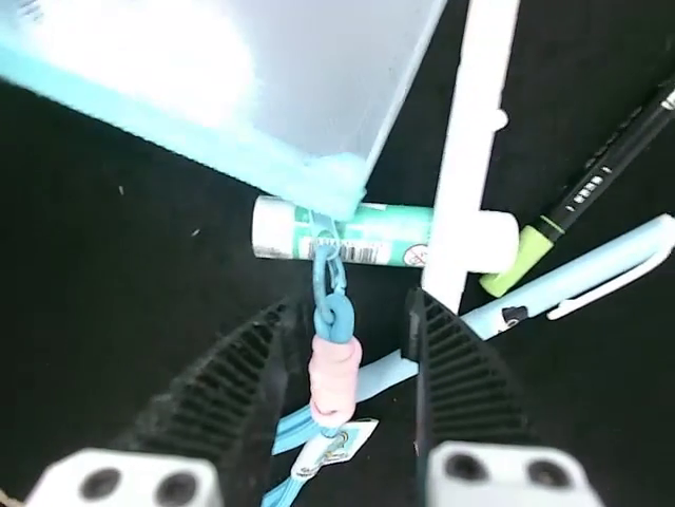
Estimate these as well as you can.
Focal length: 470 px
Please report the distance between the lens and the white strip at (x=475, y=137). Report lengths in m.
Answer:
0.129 meters
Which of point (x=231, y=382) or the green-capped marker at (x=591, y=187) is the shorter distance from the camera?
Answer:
point (x=231, y=382)
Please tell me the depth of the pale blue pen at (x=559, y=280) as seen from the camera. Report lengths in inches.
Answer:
6.2 inches
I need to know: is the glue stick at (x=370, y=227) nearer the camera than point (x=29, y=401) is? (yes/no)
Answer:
yes
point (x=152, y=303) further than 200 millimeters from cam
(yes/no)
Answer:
no
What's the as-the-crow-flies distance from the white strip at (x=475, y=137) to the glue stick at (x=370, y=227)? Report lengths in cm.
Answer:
3.8 centimeters
